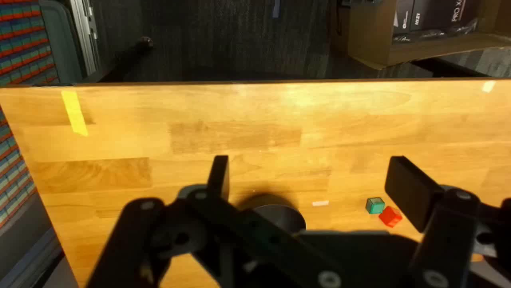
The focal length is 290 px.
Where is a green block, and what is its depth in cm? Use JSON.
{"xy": [375, 206], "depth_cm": 70.2}
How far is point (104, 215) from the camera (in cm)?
62.7
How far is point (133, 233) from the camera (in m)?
0.09
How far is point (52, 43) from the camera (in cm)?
92.7
